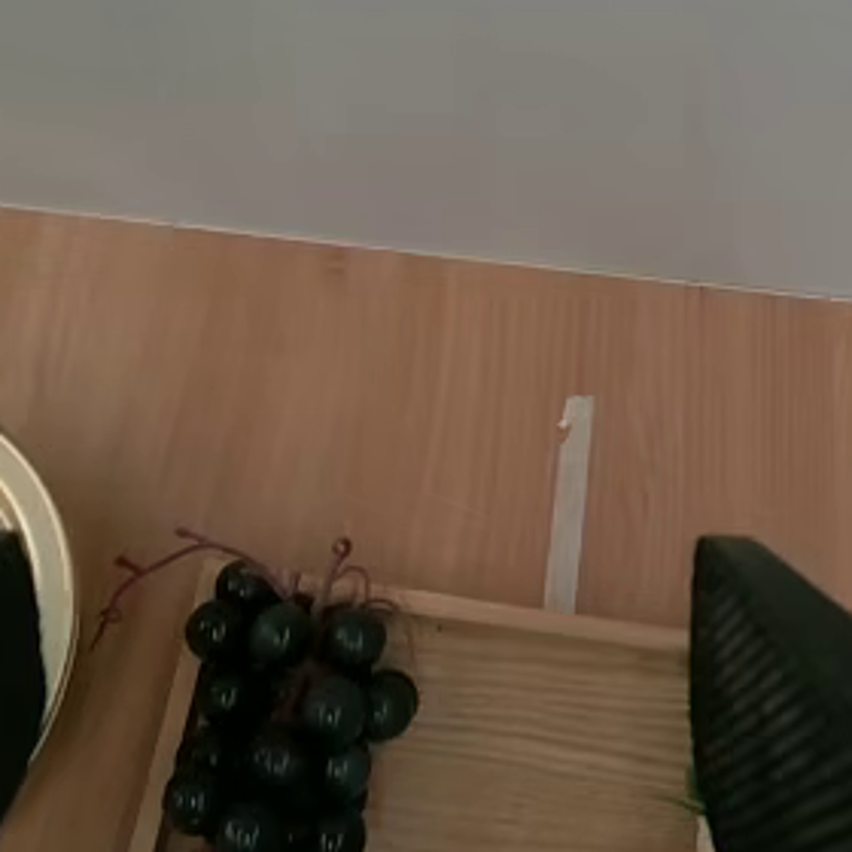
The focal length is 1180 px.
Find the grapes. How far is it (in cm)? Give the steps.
Location: (260, 786)
Opposite edges: (177, 751), (369, 785)
Span in pixels = √((369 - 177)² + (785 - 751)²) = 195 px
Physical span ≈ 6.4 cm
Distance from the camera = focal length · physical span / span in pixels = 1180 · 6.4 / 195 = 38.7 cm
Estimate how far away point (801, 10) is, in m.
0.348
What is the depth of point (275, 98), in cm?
43.2
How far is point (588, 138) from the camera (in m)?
0.426
